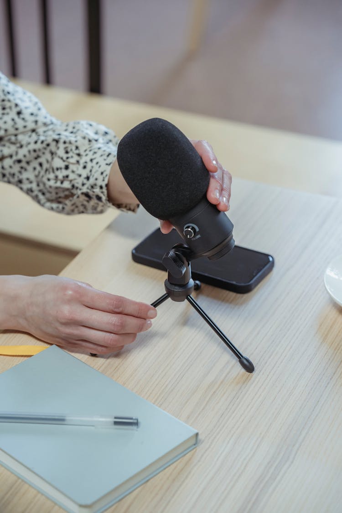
Measured from the camera, the microphone at (174, 185) is 90.8 cm away.
Taking depth into account, the black smartphone at (206, 270) and the spot at (28, 396) are 26.2 cm apart.
The estimated distance from the tripod leg at (222, 335) to the microphone at (174, 185) is 16.3 cm.
Judging by eye, the spot at (28, 396) is 89.9 cm from the camera.
